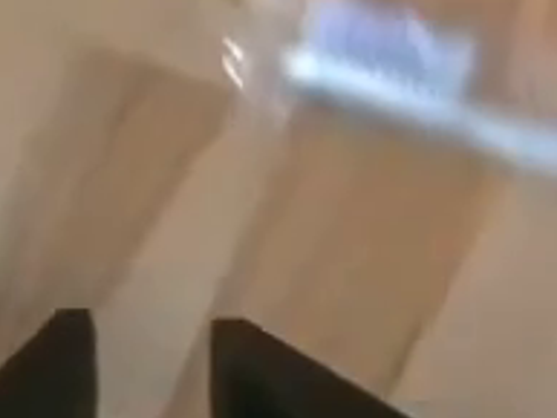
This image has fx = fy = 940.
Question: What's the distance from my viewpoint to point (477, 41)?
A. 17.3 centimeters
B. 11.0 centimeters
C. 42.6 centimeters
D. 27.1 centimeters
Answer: A

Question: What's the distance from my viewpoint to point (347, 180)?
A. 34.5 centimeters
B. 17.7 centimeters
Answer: B

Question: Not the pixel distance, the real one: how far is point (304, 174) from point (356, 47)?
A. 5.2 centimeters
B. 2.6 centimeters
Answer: B

